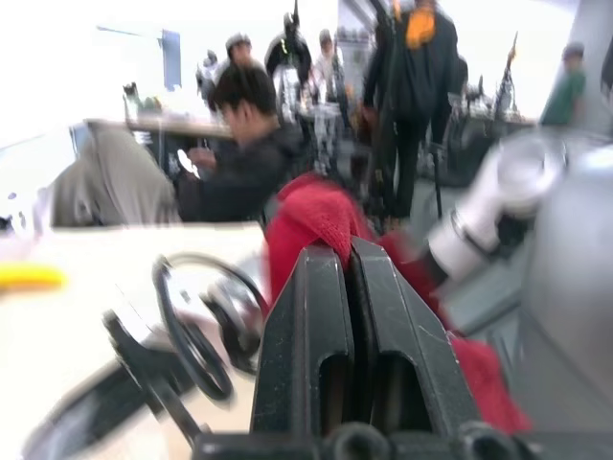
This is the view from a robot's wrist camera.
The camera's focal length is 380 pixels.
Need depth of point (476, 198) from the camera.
I'd say 371 millimeters.
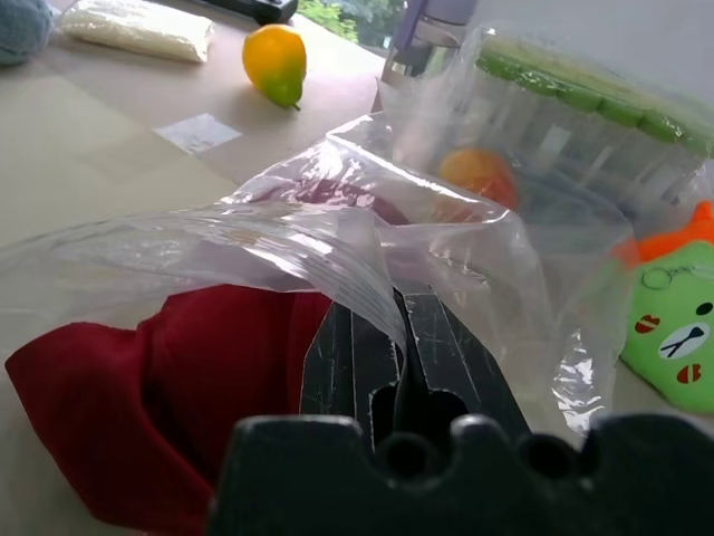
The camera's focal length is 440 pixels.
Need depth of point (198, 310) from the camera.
I'd say 143 millimeters.
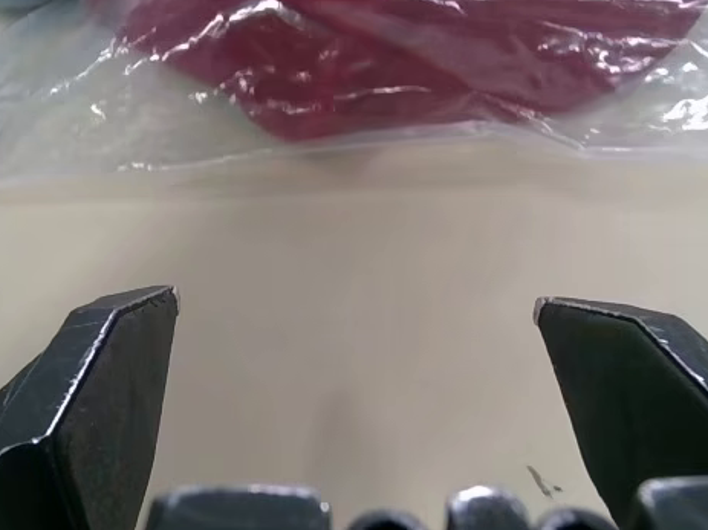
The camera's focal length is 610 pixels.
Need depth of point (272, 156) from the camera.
I'd say 190 millimeters.
